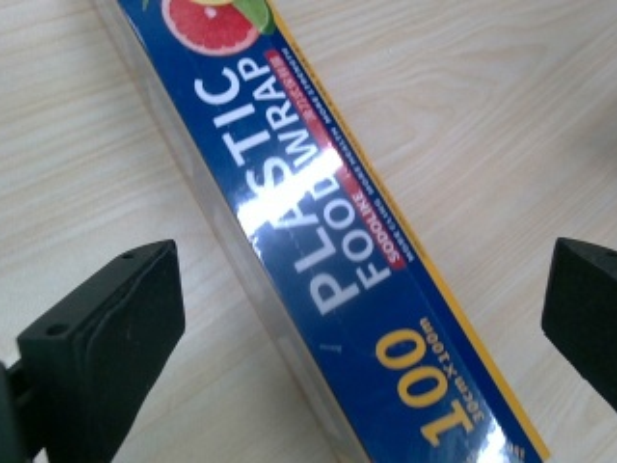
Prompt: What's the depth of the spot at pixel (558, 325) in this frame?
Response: 3.5 in or so.

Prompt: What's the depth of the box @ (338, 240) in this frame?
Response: 5.0 in or so.

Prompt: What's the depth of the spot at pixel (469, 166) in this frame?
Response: 8.6 in or so.

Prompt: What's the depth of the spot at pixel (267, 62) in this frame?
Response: 5.5 in or so.

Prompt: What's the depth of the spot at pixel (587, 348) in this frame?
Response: 3.1 in or so.

